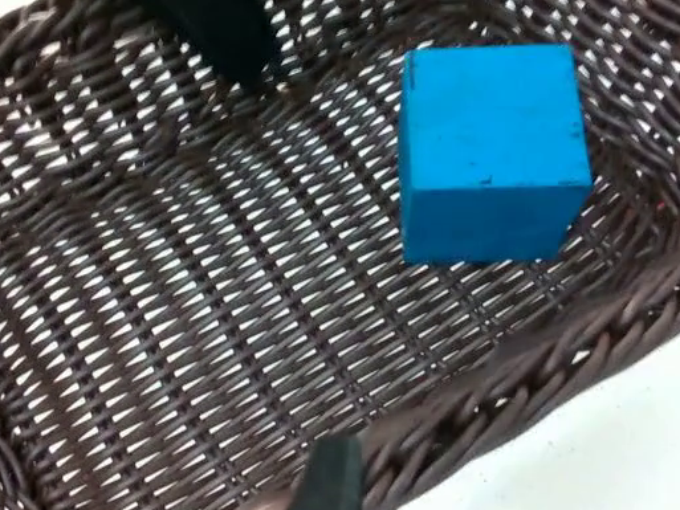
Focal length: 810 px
Distance of pixel 575,245 relative to the large blue block at 493,150? Answer in cm. A rough figure will do.
That's roughly 9 centimeters.
Tell me how far it is between pixel 461,149 and pixel 590,221. Answer in cm. A rough figure will do.
10 centimeters or so.
What depth would a depth sensor at the camera report for the large blue block at 493,150? Answer in cm. A rough figure will do.
The large blue block at 493,150 sits about 21 centimeters away.
How far into the scene is pixel 575,245, counting from the camera? Answer in cm. A rough figure will do.
About 29 centimeters from the camera.
